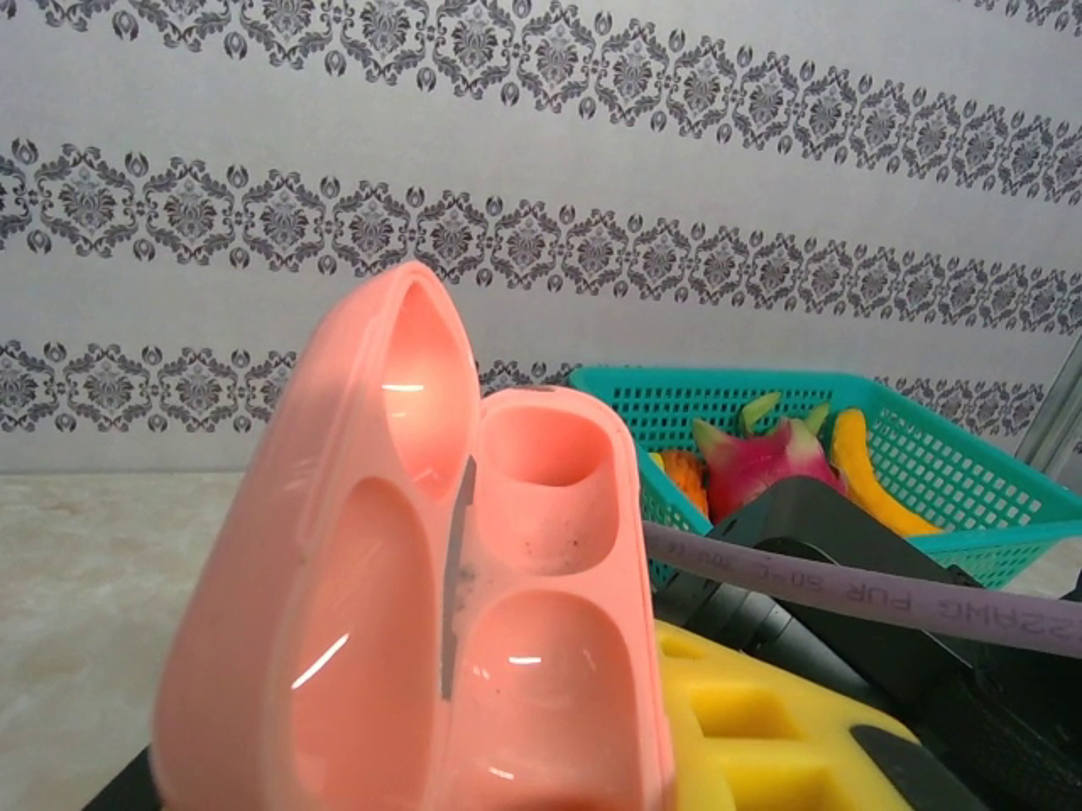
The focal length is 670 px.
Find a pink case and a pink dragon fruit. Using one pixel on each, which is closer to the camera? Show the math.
Pink case: at (418, 624), depth ≈ 6.2 cm
Pink dragon fruit: at (746, 465), depth ≈ 50.7 cm
Compare the depths: 6.2 < 50.7
Closer: pink case
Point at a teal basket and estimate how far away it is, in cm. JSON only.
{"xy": [930, 448], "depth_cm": 60.8}
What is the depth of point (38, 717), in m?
0.326
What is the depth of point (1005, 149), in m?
0.614
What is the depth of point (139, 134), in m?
0.417
